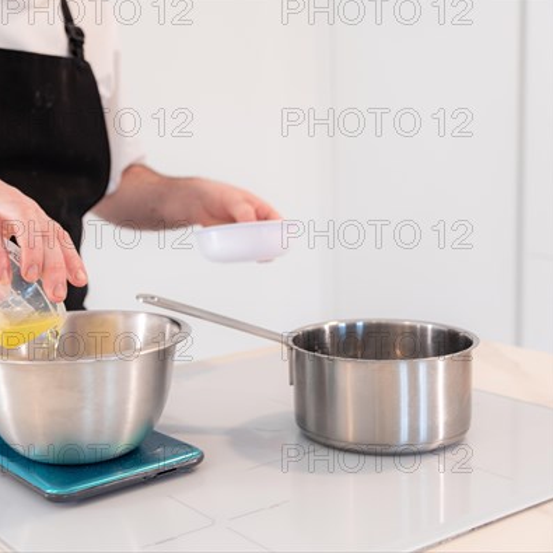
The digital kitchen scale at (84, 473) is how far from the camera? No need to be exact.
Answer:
47 in
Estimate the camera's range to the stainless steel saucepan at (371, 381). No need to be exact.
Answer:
47 in
